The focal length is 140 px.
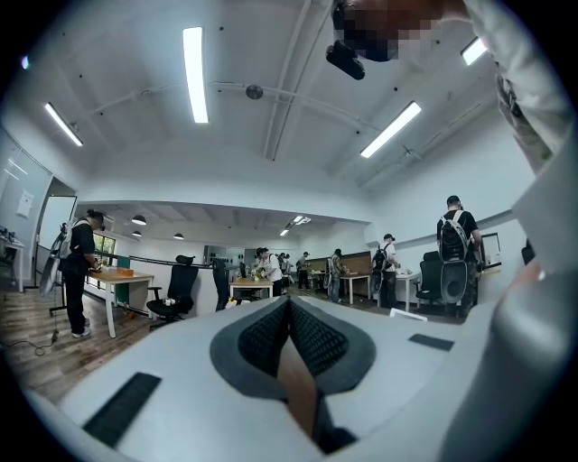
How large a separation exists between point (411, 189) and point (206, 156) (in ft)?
14.86

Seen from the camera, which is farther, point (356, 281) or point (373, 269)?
point (356, 281)

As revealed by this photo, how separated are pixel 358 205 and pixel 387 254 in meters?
1.49

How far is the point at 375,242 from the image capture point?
3180mm

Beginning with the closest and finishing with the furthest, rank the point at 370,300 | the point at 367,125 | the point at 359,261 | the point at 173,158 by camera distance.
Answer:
the point at 367,125 → the point at 173,158 → the point at 370,300 → the point at 359,261

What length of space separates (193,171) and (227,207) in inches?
42.52

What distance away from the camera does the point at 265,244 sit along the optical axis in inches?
217.37

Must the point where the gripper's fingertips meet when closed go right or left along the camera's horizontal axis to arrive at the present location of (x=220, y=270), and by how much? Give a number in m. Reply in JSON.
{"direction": "left", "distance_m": 0.961}

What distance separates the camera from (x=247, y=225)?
554.5cm

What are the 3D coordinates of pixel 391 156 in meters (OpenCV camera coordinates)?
(2.315, -1.622, 2.383)

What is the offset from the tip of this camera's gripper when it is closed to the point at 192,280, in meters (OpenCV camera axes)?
(-1.403, 0.702, 1.596)

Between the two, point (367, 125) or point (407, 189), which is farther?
point (407, 189)

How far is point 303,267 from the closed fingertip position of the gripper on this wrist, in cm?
541.7

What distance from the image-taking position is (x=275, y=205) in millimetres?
2654

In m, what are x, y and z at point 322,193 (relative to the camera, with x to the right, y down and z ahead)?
(0.820, -0.829, 3.047)

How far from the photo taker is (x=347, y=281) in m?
4.39

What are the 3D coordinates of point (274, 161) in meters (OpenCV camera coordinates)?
(-0.302, -1.547, 2.887)

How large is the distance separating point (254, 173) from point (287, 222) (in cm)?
291.8

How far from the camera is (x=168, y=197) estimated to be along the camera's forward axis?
209.6 centimetres

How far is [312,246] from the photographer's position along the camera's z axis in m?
5.84

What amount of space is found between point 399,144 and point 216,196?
3.83 meters

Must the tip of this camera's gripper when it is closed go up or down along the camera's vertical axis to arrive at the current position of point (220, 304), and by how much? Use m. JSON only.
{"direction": "down", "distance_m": 0.978}

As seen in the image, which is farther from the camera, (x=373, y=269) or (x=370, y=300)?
(x=370, y=300)

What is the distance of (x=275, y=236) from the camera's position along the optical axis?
567.3 centimetres

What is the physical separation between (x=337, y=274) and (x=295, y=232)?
8.766 feet

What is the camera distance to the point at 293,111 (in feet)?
5.83

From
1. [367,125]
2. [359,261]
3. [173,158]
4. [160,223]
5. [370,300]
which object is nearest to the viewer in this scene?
[367,125]
